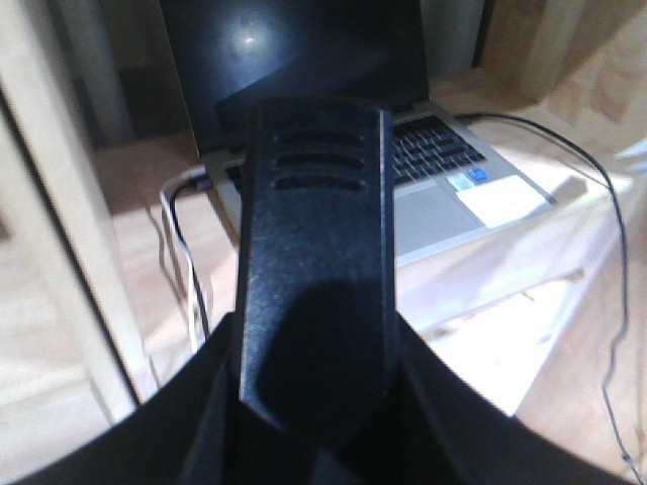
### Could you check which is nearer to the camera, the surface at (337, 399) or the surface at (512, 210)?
The surface at (337, 399)

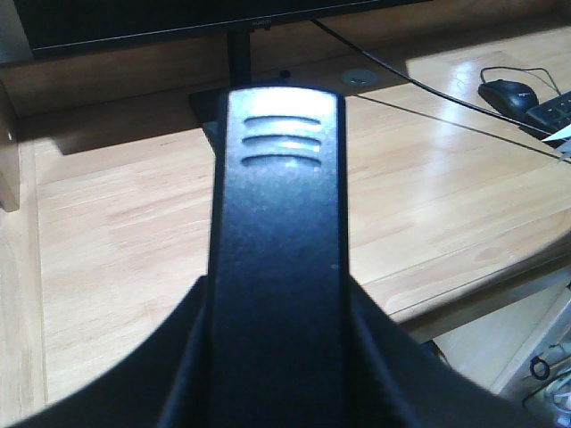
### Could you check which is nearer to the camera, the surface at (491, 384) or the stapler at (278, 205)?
The stapler at (278, 205)

